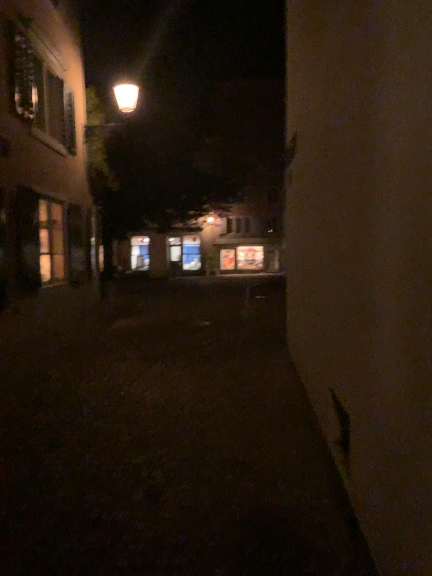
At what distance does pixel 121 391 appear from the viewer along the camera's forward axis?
5.00 metres

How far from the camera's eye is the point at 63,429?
13.2 ft

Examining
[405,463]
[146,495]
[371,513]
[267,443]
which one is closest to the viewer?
[405,463]

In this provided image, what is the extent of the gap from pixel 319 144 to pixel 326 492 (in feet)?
6.98

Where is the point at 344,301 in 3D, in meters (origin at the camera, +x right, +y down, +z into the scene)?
(0.65, 0.10, 2.45)

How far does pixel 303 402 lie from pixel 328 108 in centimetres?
251

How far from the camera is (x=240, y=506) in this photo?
111 inches

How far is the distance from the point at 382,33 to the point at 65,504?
9.71 ft

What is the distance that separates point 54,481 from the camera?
3203 mm

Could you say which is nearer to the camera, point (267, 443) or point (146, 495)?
point (146, 495)

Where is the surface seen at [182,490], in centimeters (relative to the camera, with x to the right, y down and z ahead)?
(-21, 131, 302)

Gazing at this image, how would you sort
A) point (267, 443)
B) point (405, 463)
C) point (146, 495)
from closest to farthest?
point (405, 463) < point (146, 495) < point (267, 443)

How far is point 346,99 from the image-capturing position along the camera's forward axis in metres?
2.29

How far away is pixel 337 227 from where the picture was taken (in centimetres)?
257

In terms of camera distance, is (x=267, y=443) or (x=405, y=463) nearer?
(x=405, y=463)

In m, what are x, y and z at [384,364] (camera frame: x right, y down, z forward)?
(0.63, 0.31, 1.80)

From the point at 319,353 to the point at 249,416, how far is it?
1.32 meters

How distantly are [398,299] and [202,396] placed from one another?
3.37 metres

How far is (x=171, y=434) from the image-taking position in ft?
12.7

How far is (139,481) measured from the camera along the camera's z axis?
315cm

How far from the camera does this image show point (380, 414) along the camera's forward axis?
1819mm

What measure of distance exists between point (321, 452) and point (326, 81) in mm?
2373
